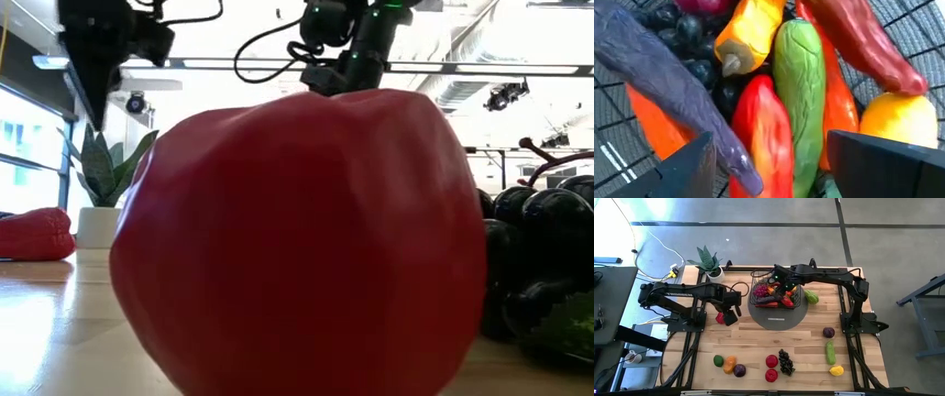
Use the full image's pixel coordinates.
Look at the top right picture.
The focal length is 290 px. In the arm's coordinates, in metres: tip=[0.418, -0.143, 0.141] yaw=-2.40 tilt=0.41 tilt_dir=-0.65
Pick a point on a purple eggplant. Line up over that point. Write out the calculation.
Purple eggplant: pixel (648, 65)
Spot straight below the gripper: (770, 128)
Gap right in the picture ≈ -0.072 m
Gap up in the picture ≈ 0.037 m
Picture right, in the arm's axes = (cos(yaw), sin(yaw)) = (cos(-2.40), sin(-2.40)) = (-0.737, -0.675)
Picture up, in the arm's axes = (-sin(yaw), cos(yaw)) = (0.675, -0.737)
Move = gap right · picture right + gap up · picture up = -0.072 · (-0.737, -0.675) + 0.037 · (0.675, -0.737) = (0.078, 0.021) m
Target = tip + move = (0.418, -0.143) + (0.078, 0.021) = (0.496, -0.122) m
Length of the move = √(0.078² + 0.021²) = 0.081 m
Lined up before the move (within 0.02 m)? 0.081 ≥ 0.02, so no
